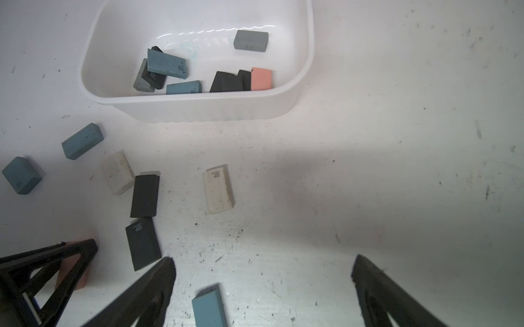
In the photo, does the grubby white eraser at (219, 198) appear to the left of the hand? Return a boolean. True
Report the distance the dark grey eraser at (250, 40) lies ahead of the fingertips along the gripper's heading. 236 millimetres
The dark grey eraser at (250, 40): lateral and vertical shift needed to align the TCP? Left: 20 millimetres / up: 115 millimetres
Moving forward 200 millimetres along where it's aimed, does the hand stay short of the grubby white eraser at (219, 198)? Return a boolean. False
